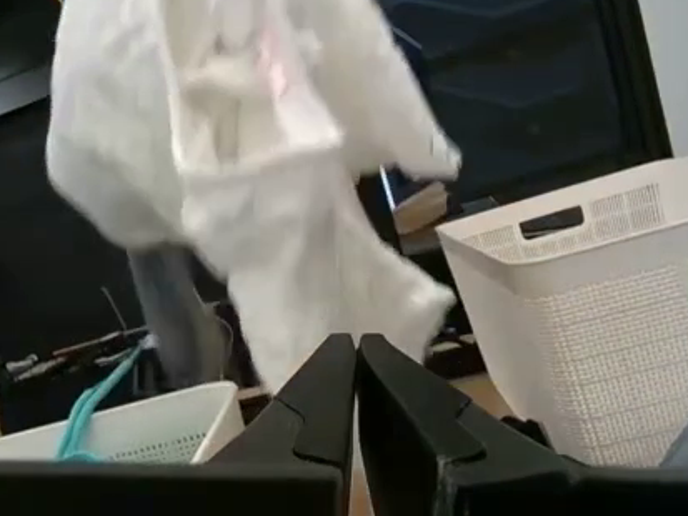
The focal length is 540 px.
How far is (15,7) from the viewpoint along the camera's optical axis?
111.55 inches

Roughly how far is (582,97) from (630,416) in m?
2.95

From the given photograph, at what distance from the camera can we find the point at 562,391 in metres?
0.38

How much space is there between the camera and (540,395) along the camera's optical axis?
421mm

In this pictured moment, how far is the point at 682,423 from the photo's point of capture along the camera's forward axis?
0.39 m

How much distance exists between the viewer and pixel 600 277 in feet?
1.19

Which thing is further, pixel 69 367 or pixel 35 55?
pixel 35 55

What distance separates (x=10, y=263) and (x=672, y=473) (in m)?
3.52

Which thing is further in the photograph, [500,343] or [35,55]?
[35,55]

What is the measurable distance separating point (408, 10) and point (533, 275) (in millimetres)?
2888

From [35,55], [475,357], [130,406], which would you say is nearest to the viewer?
[130,406]

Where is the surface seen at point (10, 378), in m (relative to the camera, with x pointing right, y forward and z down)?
(-1.357, 2.057, 0.493)

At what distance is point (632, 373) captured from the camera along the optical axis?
0.38 meters

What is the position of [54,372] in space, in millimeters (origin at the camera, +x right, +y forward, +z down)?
(-1170, 2059, 461)

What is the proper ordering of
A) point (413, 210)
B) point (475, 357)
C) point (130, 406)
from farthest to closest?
point (413, 210), point (475, 357), point (130, 406)

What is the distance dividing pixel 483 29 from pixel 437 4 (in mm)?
279

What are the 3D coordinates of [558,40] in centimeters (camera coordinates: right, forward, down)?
(111.5, 294.3, -113.7)

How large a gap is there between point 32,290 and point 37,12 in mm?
1567

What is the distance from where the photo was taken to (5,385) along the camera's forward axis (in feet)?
6.66

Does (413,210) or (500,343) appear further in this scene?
(413,210)

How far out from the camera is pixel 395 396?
0.07m

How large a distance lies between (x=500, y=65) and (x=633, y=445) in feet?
9.46

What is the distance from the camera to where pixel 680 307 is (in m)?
0.37
